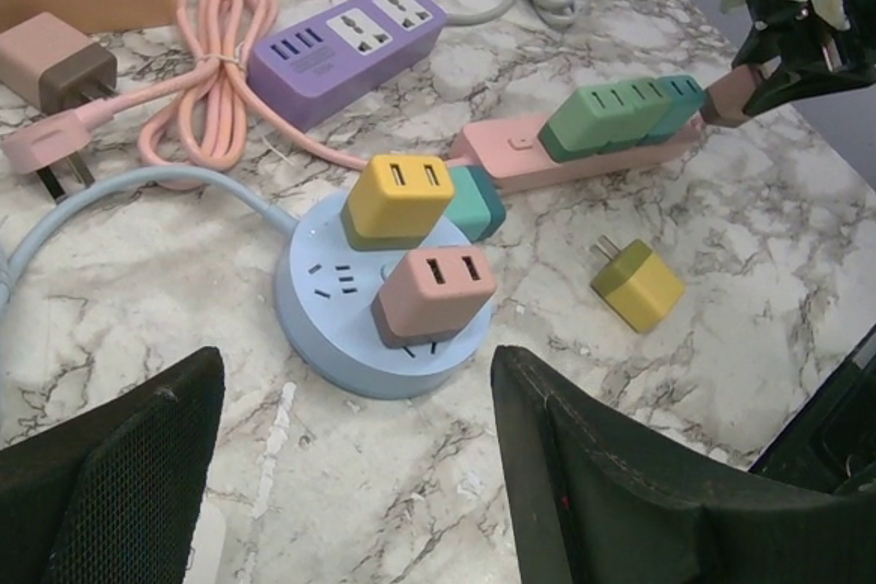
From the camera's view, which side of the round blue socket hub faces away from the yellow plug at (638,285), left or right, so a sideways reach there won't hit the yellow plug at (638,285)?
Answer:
left
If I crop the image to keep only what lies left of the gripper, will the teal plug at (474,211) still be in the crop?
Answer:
no
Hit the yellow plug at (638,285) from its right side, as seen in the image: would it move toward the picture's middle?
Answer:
yes
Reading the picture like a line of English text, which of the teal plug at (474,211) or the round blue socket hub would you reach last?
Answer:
the teal plug
